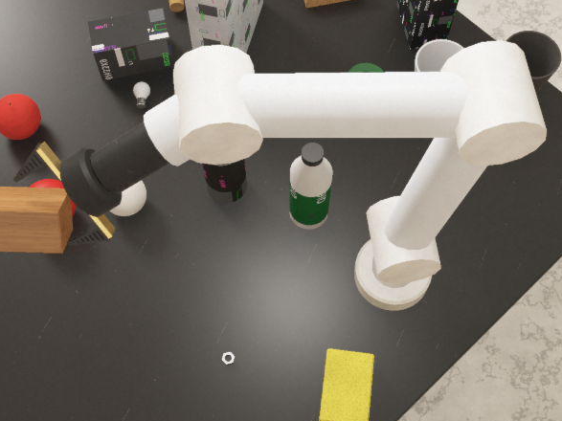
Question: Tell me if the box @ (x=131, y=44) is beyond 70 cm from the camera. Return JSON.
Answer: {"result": true}

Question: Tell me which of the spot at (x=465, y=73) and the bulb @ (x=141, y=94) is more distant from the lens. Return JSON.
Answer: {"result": "bulb @ (x=141, y=94)"}

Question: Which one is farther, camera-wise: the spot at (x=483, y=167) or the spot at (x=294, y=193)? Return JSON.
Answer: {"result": "spot at (x=294, y=193)"}

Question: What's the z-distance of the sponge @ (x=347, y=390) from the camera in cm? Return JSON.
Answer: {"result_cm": 115.1}

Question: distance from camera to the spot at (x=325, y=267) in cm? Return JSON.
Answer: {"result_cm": 126.9}

